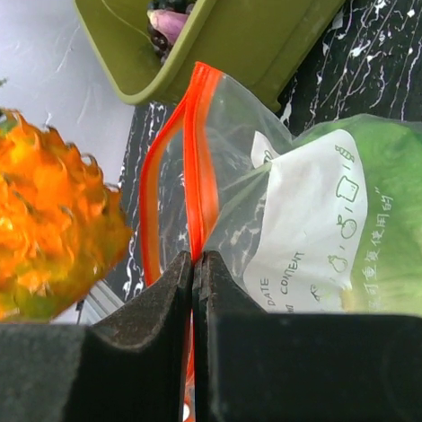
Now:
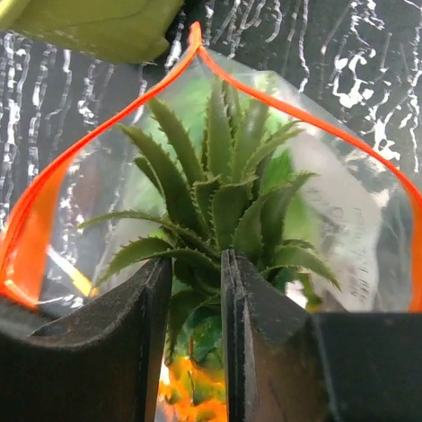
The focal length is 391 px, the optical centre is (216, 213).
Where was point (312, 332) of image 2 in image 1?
on the gripper
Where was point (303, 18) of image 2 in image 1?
[405, 87]
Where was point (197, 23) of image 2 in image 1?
[307, 89]
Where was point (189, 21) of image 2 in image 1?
[301, 87]
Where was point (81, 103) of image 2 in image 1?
hidden
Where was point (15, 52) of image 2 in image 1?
[155, 107]
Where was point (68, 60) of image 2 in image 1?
hidden
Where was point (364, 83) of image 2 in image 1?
out of view
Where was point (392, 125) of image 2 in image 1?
out of view
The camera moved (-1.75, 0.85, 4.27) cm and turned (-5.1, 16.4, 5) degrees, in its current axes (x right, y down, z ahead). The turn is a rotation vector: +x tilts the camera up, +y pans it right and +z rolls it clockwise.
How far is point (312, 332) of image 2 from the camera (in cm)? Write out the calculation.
Match in image 1: it moves with the camera, so can't triangulate
Depth by eye: about 3.7 cm
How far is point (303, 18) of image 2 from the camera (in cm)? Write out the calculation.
Match in image 1: (405, 87)
Lens distortion: small
Without the rotation = (405, 87) rotated by (5.1, -16.4, -5) degrees = (273, 49)
Shift in y = 49 - 18 = 31 px
Pixels from centre = 49 - 213 = -164 px
Depth = (focal length * move down - pixels from centre * move ahead) / shift = (391 * 0.85 - (-164) * 4.27) / 31 = (332.35 - (-700.28)) / 31 = 1032.63 / 31 = 33.3 cm
